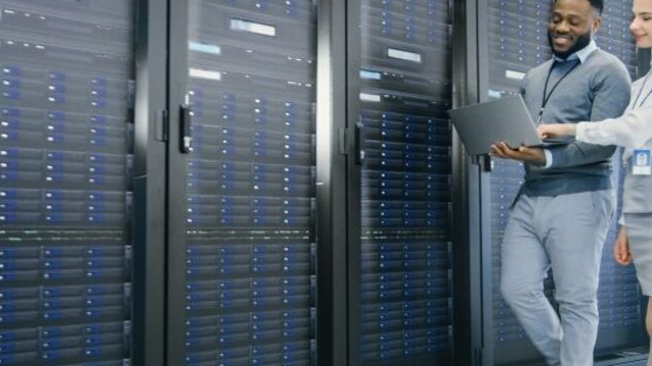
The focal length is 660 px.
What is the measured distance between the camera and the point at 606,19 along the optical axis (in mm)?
3397

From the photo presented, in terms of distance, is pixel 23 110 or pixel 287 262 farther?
pixel 287 262

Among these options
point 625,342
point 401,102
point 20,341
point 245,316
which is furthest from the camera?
point 625,342

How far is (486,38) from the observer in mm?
2832

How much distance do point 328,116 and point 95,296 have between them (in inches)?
38.3

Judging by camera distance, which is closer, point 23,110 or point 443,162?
point 23,110

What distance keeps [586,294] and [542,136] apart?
0.60 m

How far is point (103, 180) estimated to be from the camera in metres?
2.04

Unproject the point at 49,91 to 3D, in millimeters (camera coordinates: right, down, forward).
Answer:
(-792, -264, 1977)

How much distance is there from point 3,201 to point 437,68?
1.70m

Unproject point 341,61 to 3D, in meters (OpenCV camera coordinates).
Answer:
(0.06, -0.44, 2.42)

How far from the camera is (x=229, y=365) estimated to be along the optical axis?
2.21m

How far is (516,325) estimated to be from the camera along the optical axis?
9.60 feet

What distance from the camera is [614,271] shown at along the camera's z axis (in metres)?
3.36

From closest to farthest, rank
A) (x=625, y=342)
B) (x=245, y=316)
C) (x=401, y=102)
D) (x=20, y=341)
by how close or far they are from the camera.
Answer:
(x=20, y=341) → (x=245, y=316) → (x=401, y=102) → (x=625, y=342)

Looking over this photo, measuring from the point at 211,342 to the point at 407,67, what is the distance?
4.30 feet

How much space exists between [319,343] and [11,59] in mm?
1328

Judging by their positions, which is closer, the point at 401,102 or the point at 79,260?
the point at 79,260

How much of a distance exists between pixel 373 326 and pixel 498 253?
706 millimetres

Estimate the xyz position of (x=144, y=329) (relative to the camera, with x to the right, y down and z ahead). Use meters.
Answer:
(-0.53, 0.43, 1.97)

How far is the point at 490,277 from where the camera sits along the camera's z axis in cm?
273

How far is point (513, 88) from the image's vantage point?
9.89ft

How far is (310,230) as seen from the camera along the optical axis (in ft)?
7.87
